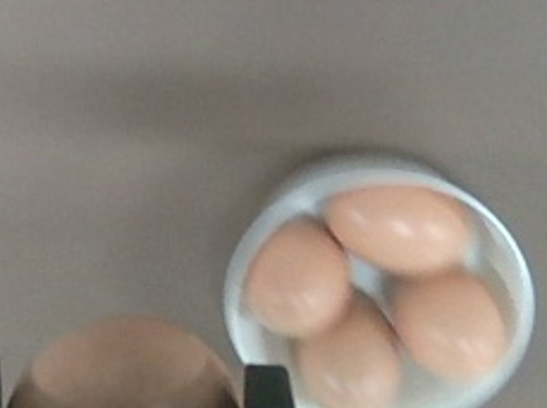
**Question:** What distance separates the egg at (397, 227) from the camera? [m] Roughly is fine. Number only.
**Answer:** 0.36

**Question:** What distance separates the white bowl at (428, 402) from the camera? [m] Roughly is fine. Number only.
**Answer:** 0.39

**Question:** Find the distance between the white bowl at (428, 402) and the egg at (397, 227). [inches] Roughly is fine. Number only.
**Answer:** 3

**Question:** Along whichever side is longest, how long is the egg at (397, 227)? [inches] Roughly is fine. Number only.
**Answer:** 2

